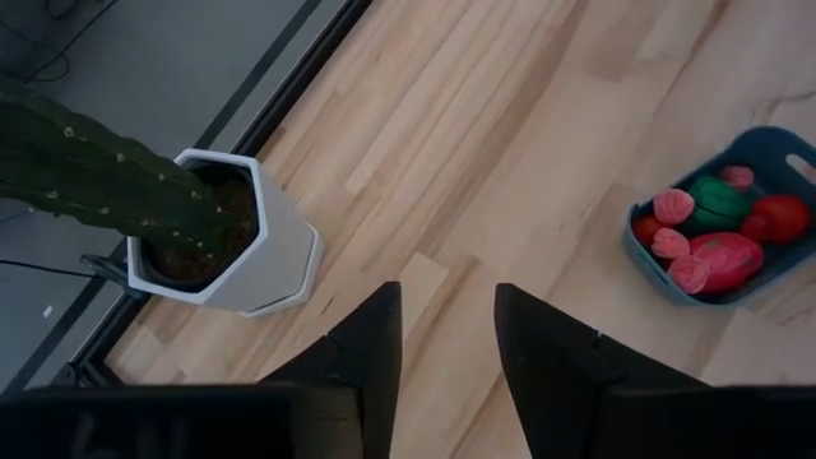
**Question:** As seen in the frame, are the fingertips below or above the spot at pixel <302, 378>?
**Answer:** above

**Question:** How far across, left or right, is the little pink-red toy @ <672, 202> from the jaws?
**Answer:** 8 inches to the right

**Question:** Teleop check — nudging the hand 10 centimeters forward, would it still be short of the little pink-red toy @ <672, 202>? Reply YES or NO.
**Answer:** YES

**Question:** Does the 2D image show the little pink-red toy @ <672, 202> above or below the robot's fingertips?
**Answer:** above

